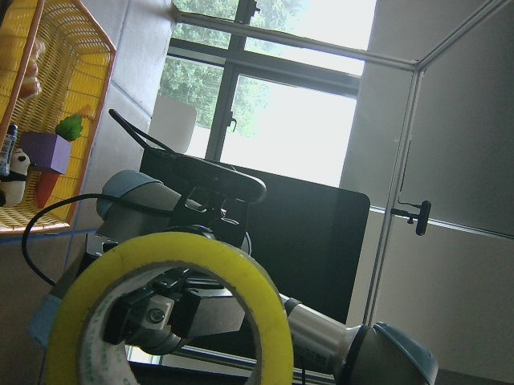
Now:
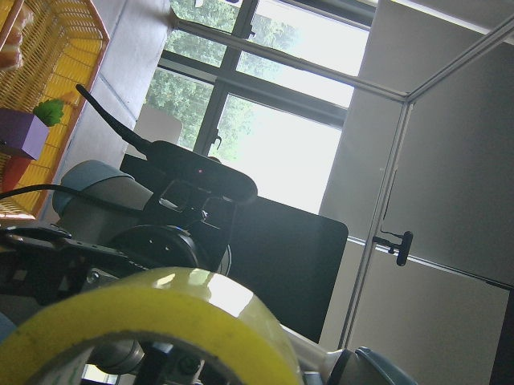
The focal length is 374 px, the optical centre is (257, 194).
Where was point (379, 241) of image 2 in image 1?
[397, 212]
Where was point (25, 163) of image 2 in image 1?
[54, 178]
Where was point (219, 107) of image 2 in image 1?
[231, 89]
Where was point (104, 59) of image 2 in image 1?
[114, 68]
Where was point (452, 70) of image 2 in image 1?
[459, 35]
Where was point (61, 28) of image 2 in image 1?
[70, 47]
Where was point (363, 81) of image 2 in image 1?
[372, 54]
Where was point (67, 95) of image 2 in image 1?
[83, 108]
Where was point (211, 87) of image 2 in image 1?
[221, 69]
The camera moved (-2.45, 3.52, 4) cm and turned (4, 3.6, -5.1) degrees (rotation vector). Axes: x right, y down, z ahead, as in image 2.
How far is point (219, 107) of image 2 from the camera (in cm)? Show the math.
In image 1: (231, 89)
Lens distortion: small
Without the rotation = (231, 89) rotated by (-4, -3.6, 5.1) degrees = (216, 113)
Disparity in y = 113 - 107 = 6 px, too small to triangulate
Estimated depth ≈ 268.8 cm
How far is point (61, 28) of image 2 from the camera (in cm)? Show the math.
In image 1: (70, 47)
Lens distortion: small
Without the rotation = (70, 47) rotated by (-4, -3.6, 5.1) degrees = (58, 55)
Disparity in y = 55 - 28 = 27 px
Pixels from centre = 55 - 194 = -139 px
Depth = (focal length × move down - pixels from centre × move ahead) / disparity = (374 × 3.52 - (-139) × 4) / 27 = (1316.48 - (-556)) / 27 = 1872.48 / 27 = 69.4 cm
